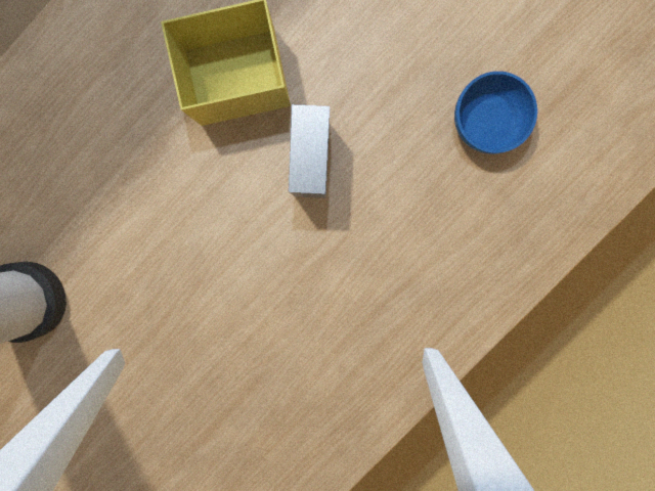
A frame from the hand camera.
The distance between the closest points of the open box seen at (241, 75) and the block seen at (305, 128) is 1.9 cm.
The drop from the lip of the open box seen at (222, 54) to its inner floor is 5.5 cm.
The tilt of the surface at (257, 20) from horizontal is 90 degrees.
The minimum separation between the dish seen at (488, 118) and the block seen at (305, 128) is 13.2 cm.
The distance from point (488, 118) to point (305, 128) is 20.8 cm.
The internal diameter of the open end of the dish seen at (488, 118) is 7.8 cm.
